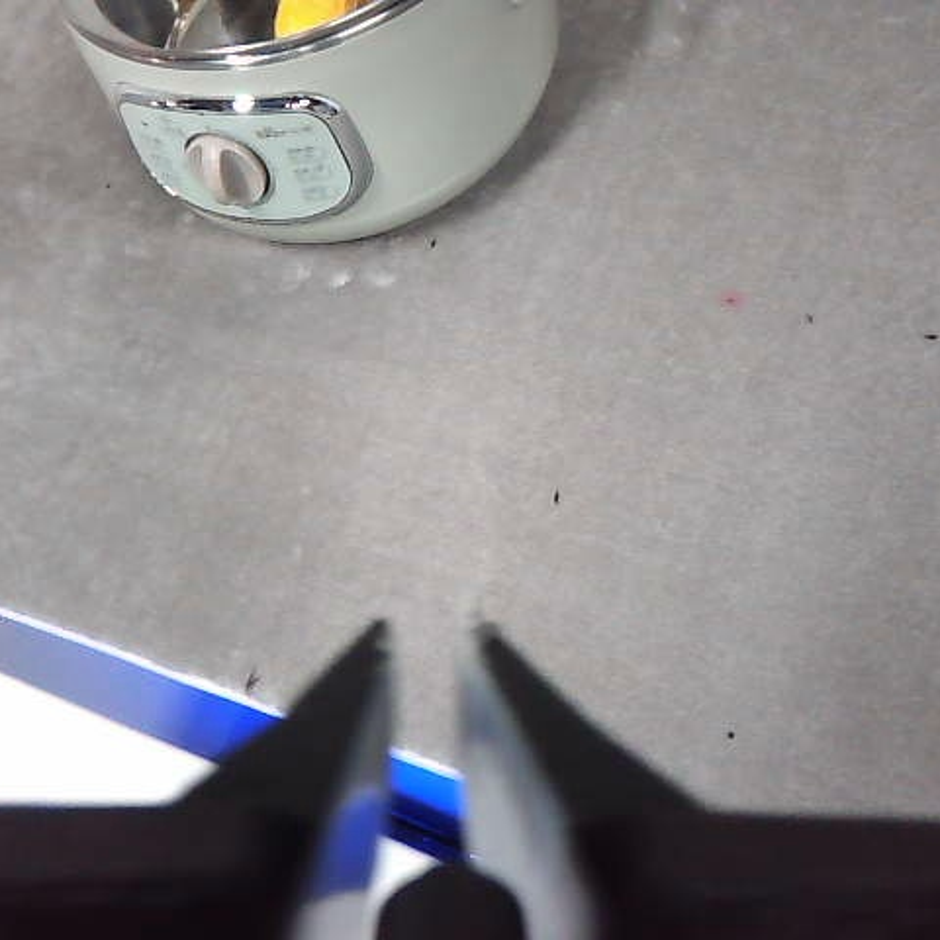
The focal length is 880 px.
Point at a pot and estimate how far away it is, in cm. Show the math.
Pixel: (423, 118)
Edge pixels: (122, 122), (527, 122)
Size in the image = 527 - 122 = 405 px
Physical size ~ 20.3 cm
Distance from the camera = focal length * physical size / size in the image = 880 * 20.3 / 405 = 44.1 cm
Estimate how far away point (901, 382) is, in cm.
39.8
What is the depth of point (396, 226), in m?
0.47
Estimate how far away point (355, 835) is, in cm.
9.5
